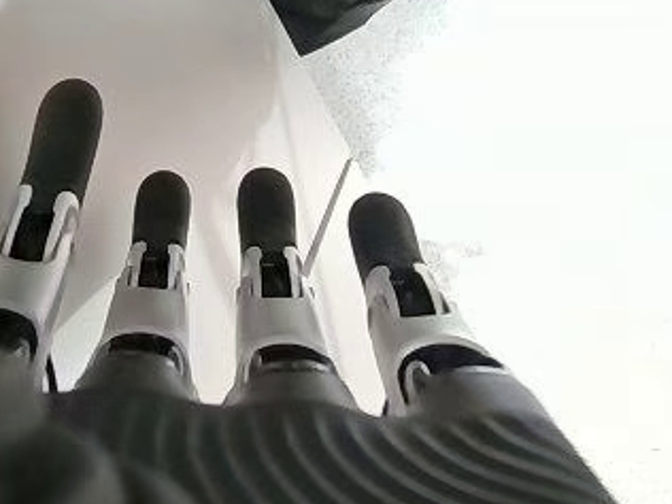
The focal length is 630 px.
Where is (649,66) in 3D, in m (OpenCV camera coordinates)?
(0.236, -0.146, 0.563)

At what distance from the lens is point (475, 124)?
23.42 inches

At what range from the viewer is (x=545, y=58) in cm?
57.0

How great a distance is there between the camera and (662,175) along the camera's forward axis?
587 millimetres

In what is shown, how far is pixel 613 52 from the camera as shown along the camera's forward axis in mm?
563

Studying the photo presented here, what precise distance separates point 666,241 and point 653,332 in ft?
0.263

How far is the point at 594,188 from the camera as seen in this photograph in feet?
1.961

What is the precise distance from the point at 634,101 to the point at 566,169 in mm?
70

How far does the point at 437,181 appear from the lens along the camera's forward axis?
0.615 meters

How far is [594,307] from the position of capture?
626mm

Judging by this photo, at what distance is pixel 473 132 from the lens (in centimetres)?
59.7

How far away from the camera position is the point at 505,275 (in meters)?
0.630

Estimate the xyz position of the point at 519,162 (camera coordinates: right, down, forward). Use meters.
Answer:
(0.152, -0.078, 0.600)

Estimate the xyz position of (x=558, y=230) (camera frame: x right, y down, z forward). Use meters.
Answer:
(0.184, -0.020, 0.613)

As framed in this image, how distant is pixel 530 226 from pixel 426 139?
0.381ft
